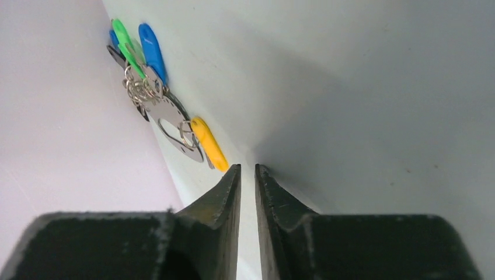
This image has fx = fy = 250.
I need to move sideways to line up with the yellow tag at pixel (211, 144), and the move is 28 millimeters left.
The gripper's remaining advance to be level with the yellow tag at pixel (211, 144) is 34 millimeters.
